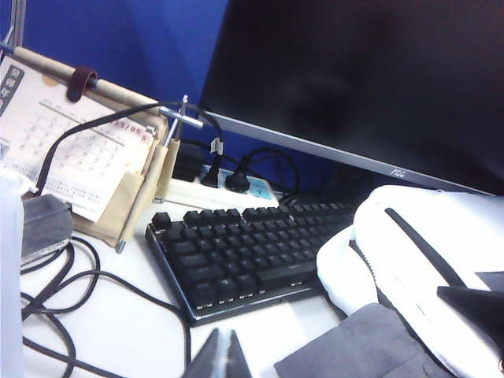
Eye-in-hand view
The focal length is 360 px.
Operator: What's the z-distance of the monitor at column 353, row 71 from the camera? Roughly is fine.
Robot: From where the picture was taken, the monitor at column 353, row 71 is about 441mm away.
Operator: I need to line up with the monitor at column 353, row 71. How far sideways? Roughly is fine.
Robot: Measured left/right from the fingertips, the monitor at column 353, row 71 sits 122mm right.
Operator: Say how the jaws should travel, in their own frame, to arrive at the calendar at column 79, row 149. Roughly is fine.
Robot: In the end effector's own frame, reaching the calendar at column 79, row 149 takes a move of 180mm left, 64mm down and 280mm forward.
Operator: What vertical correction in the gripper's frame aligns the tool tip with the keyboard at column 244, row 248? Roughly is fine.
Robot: The gripper's vertical error to the keyboard at column 244, row 248, expressed in its own frame, is 169mm down.
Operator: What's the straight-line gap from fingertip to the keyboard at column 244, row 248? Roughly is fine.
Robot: The distance separating the keyboard at column 244, row 248 from the fingertips is 302mm.
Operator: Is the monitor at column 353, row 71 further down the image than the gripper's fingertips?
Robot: No.
